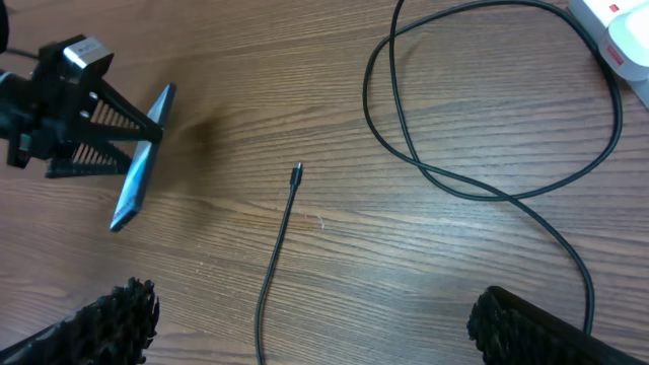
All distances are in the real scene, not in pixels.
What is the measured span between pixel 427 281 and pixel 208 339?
0.872 ft

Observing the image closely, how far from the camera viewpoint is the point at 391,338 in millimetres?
315

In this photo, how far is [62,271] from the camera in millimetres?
518

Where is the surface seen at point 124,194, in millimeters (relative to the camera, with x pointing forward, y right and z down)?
(313, -189, 13)

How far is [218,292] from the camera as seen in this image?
39.8 centimetres

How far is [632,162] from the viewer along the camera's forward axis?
0.272 meters

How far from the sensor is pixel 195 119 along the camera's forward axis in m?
0.467

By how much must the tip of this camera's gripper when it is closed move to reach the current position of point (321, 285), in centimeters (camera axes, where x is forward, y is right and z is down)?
(25.7, 0.1, 7.7)

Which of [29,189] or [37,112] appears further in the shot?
[29,189]

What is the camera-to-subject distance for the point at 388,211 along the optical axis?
0.340 m

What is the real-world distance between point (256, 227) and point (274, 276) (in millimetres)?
62

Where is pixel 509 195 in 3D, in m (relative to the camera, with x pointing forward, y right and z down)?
(0.299, 0.172, 0.013)

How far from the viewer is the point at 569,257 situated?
0.275m

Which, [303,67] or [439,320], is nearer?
[439,320]

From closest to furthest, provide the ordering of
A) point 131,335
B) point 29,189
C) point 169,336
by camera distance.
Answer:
point 131,335
point 169,336
point 29,189

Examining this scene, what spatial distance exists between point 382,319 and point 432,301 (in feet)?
0.169

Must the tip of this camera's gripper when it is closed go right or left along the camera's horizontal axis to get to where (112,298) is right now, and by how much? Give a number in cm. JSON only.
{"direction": "left", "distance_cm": 5.0}

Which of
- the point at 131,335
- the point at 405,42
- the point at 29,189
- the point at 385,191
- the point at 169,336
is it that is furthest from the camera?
the point at 29,189

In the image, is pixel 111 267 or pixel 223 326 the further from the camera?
pixel 111 267

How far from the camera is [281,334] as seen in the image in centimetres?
35.8

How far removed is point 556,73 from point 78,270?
2.203ft

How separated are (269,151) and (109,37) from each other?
43.0 cm

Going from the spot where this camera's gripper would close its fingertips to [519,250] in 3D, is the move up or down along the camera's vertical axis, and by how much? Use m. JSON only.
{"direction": "down", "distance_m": 0.027}

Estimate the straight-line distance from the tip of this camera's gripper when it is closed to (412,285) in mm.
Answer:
249

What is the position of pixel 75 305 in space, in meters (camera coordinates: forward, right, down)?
(0.491, -0.370, 0.188)

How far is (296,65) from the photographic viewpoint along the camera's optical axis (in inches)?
16.54

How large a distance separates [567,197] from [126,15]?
708 millimetres
